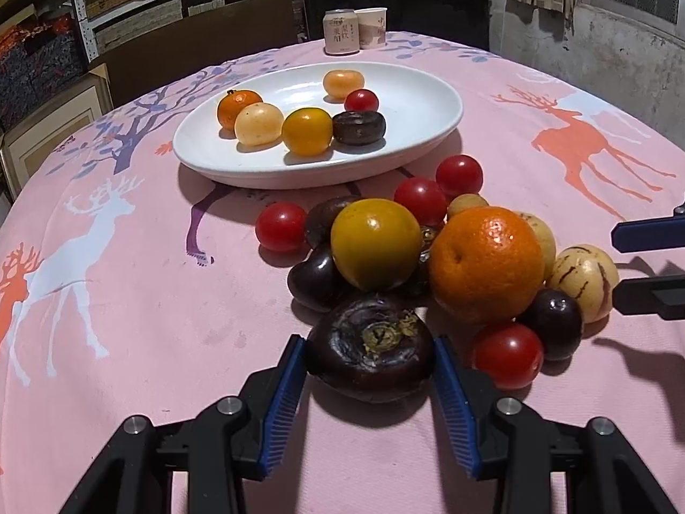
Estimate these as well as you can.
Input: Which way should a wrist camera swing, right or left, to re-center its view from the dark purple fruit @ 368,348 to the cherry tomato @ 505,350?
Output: Right
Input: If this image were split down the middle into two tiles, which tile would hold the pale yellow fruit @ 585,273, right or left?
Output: Right
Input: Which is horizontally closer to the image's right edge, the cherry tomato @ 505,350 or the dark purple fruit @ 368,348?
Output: The cherry tomato
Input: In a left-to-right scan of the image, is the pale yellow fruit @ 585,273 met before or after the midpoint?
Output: After
